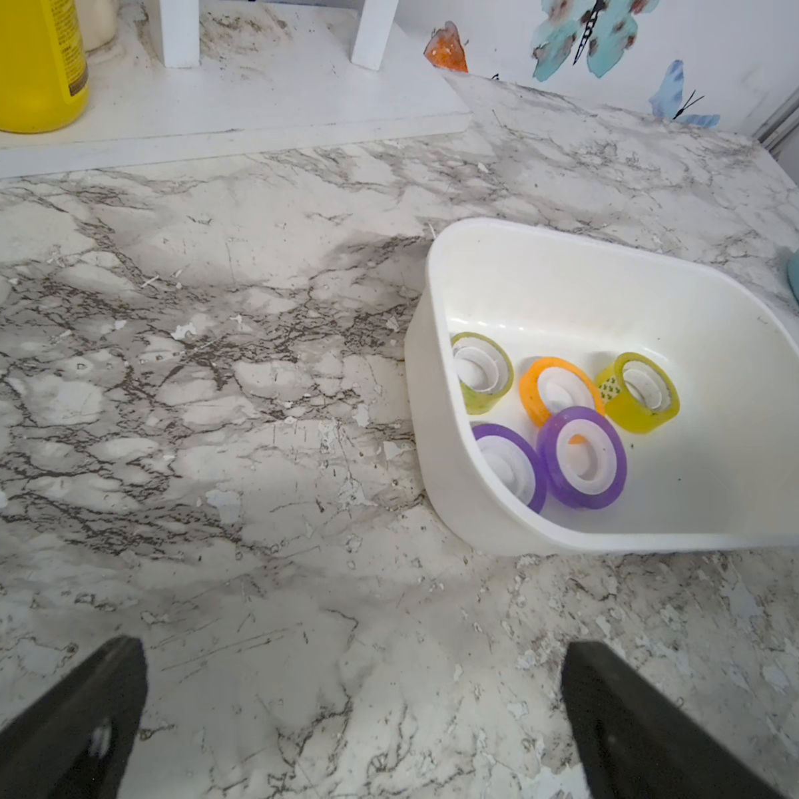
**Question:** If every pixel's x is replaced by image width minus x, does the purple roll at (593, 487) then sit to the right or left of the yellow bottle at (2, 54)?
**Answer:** left

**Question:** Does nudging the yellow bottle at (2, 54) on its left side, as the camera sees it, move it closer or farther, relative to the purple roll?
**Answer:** closer

